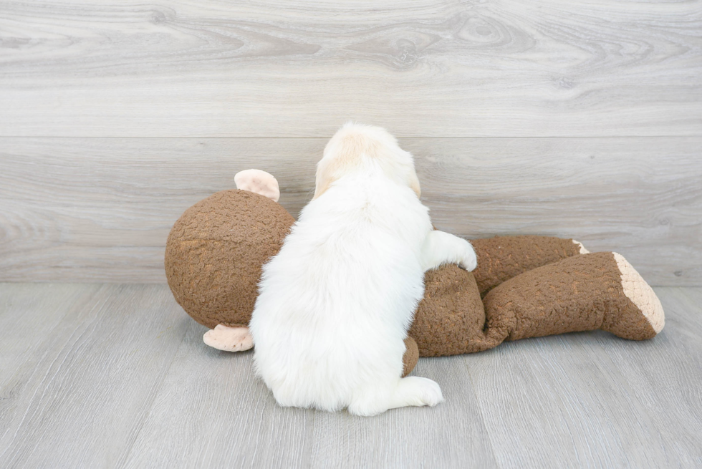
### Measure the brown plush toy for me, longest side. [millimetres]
517 millimeters

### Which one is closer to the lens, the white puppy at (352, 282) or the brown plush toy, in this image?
the white puppy

